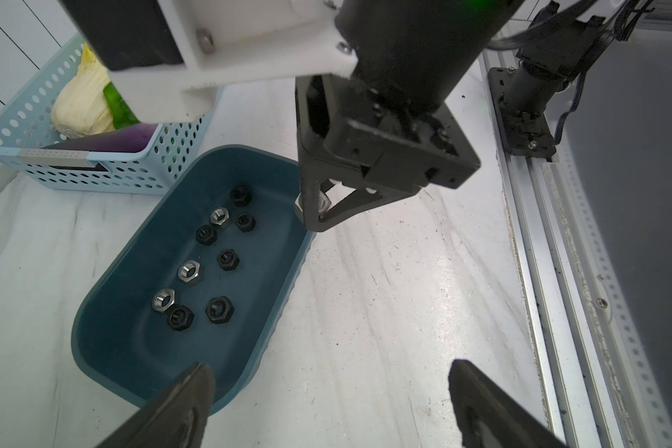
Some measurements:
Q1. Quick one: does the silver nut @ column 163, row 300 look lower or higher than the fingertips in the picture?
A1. higher

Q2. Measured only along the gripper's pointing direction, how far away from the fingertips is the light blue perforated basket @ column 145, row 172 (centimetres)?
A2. 22.8

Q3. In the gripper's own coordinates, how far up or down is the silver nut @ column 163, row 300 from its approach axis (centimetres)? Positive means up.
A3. -10.2

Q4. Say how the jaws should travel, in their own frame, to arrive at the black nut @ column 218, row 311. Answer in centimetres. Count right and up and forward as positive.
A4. -10.7, -11.0, 13.9

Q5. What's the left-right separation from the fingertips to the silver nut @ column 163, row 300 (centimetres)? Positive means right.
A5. -16.8

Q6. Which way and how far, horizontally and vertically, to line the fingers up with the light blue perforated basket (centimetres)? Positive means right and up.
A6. -20.2, 0.8

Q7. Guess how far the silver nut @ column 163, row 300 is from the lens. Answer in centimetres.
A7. 27.2

